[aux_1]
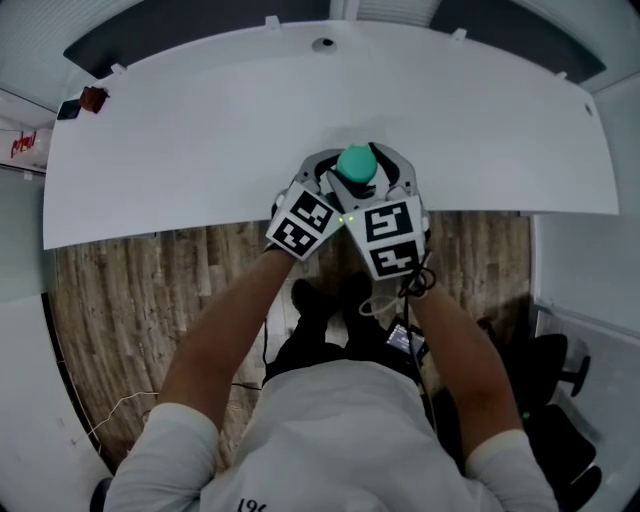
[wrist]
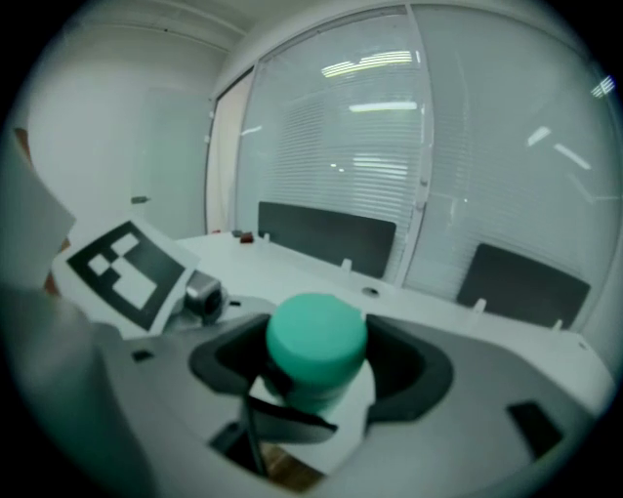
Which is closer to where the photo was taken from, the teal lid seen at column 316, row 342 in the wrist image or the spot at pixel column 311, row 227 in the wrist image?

The teal lid seen at column 316, row 342 in the wrist image

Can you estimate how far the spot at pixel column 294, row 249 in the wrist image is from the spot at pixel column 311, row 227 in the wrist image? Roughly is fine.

7 inches

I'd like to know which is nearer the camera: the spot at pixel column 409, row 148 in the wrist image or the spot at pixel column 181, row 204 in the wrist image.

The spot at pixel column 409, row 148 in the wrist image

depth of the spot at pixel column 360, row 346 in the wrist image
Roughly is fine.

3 inches

